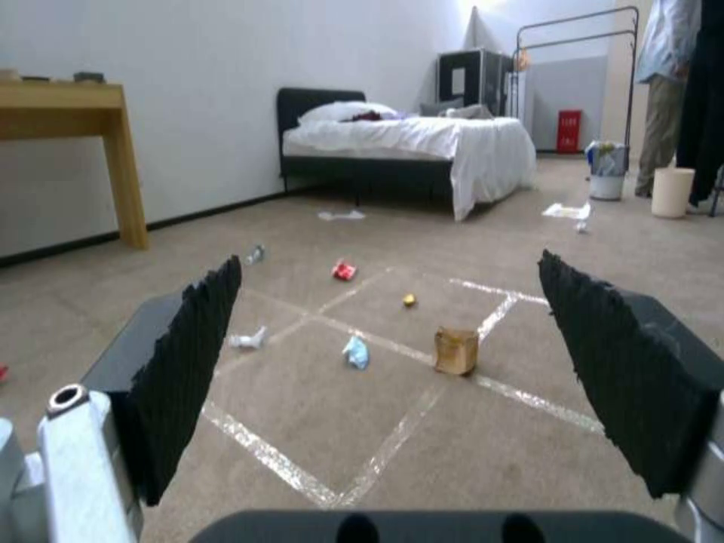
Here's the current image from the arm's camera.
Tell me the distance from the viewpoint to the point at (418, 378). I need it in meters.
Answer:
around 1.108 meters
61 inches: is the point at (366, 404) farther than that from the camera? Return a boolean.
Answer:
false
